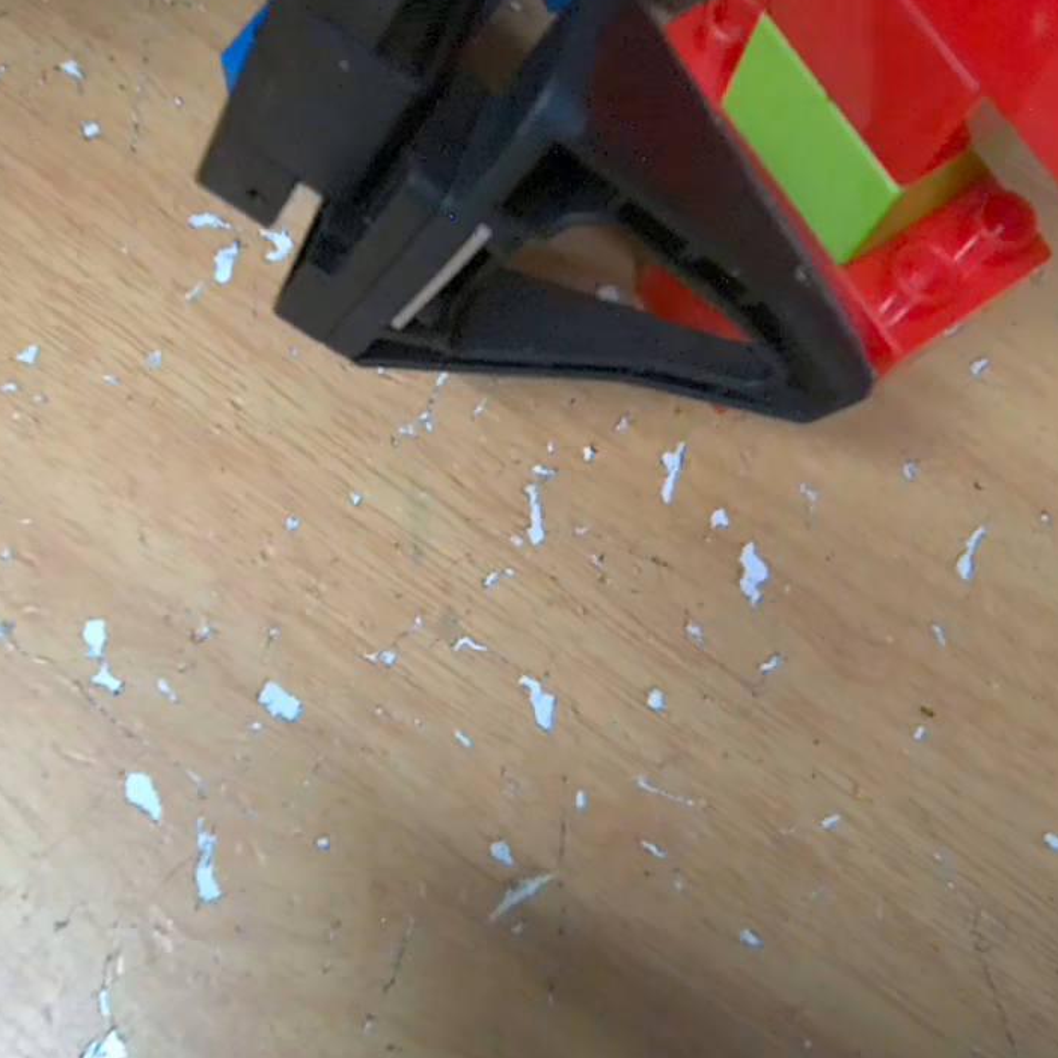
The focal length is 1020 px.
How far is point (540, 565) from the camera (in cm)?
20.2
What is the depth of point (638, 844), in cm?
19.1
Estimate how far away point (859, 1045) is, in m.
0.18
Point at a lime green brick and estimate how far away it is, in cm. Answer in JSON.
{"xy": [810, 148], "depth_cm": 15.1}
